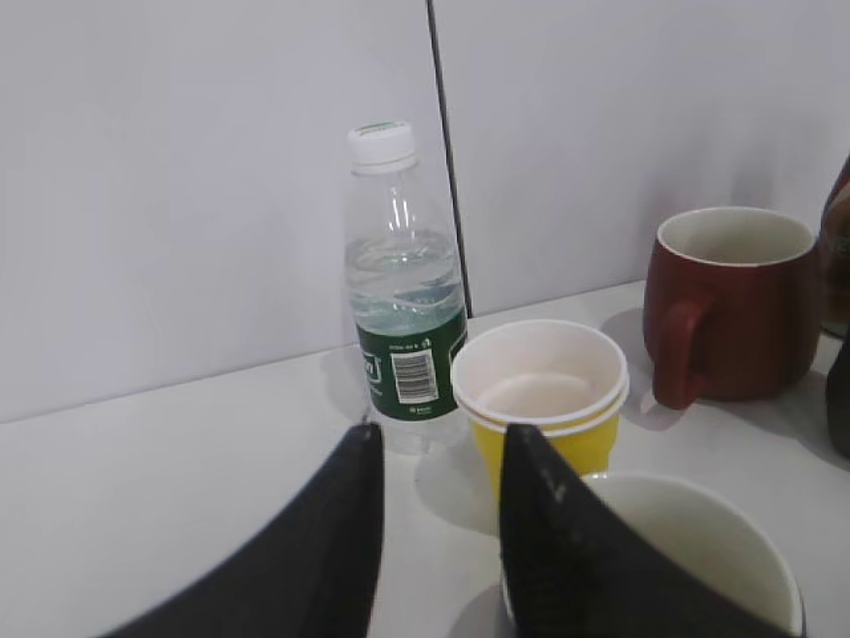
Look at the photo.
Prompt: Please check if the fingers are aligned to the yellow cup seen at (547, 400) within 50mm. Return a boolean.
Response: False

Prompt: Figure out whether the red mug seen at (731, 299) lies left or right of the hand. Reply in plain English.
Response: To reach the red mug seen at (731, 299), the hand has to go right.

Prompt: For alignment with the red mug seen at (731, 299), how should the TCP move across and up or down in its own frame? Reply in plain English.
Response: To center the red mug seen at (731, 299) on the tool axis, the gripper moves 14.7cm to the right and 4.2cm down.

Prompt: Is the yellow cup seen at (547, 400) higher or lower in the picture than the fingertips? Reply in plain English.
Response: In the picture, the yellow cup seen at (547, 400) appears higher than the fingertips.

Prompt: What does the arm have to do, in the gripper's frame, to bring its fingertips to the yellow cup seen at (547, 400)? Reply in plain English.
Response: The hand-frame displacement from the fingertips to the yellow cup seen at (547, 400) is 5.2cm to the right, 7.4cm down and 16.0cm forward.

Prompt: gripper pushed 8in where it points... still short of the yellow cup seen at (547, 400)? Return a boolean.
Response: False

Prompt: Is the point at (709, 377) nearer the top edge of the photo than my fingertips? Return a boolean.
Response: True.

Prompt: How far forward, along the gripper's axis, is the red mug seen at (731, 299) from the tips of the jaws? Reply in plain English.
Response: To be level with the red mug seen at (731, 299), the gripper must still advance 20.4cm.

